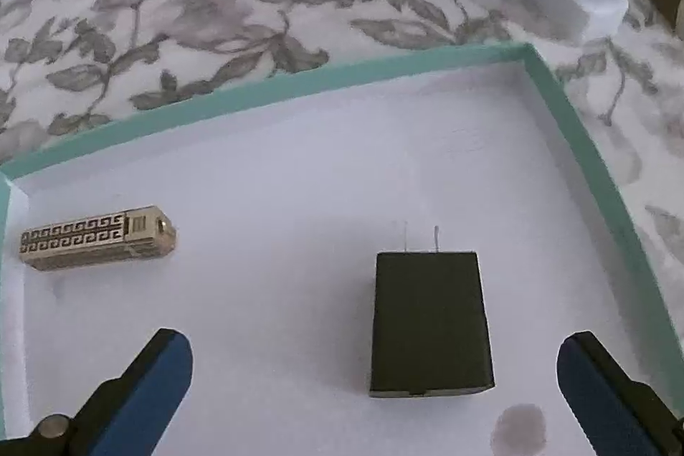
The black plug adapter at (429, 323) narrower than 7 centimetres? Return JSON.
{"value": true}
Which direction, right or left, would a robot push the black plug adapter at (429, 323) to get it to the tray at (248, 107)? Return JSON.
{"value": "left"}
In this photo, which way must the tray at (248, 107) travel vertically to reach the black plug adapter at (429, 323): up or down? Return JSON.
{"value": "down"}
